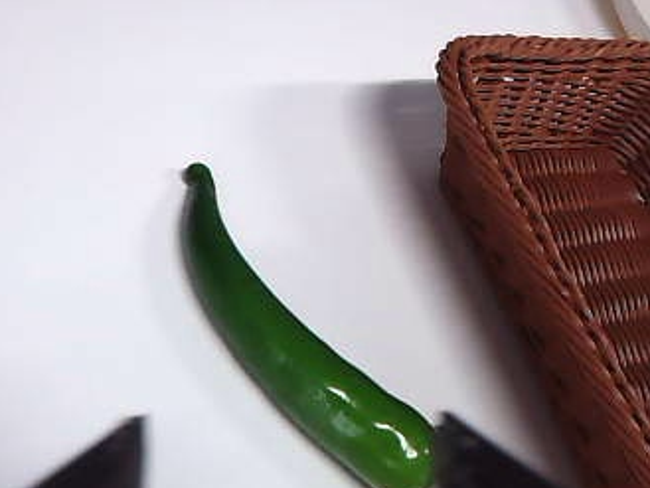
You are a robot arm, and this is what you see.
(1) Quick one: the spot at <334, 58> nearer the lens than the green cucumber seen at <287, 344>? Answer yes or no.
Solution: No
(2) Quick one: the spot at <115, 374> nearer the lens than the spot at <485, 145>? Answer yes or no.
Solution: Yes
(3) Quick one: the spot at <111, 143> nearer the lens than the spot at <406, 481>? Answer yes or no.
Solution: No
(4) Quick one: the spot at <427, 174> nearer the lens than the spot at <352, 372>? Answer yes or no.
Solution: No
